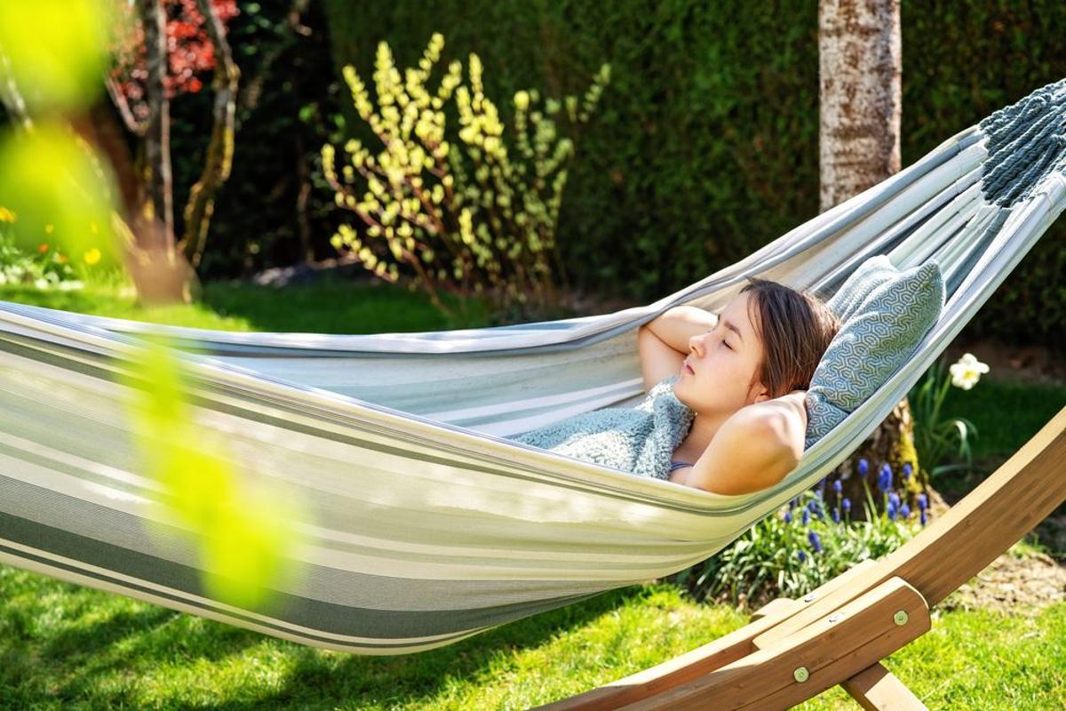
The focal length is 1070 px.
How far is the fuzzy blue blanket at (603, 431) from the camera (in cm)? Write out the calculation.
Edge pixels: (514, 440), (674, 379)
True span: about 31.4 cm
Apparent span = sqrt((674 - 514)^2 + (440 - 379)^2) = 171 px
Depth = focal length * true span / apparent span = 1070 * 31.4 / 171 = 196.5 cm
